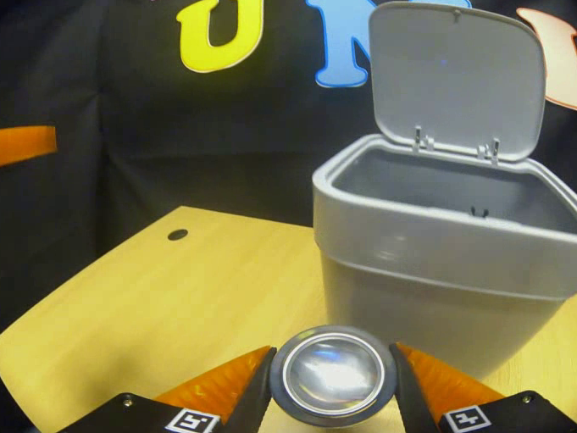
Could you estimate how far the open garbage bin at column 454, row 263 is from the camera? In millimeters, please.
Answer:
Approximately 113 millimeters.
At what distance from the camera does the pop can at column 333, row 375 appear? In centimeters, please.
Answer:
Approximately 10.1 centimeters.
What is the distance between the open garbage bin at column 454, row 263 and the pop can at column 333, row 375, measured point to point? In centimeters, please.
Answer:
Approximately 8.4 centimeters.
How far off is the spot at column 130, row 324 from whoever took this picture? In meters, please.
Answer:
Approximately 0.353 meters.
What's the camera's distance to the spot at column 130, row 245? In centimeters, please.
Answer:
Approximately 56.3 centimeters.
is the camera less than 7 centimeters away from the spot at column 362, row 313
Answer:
Nope.
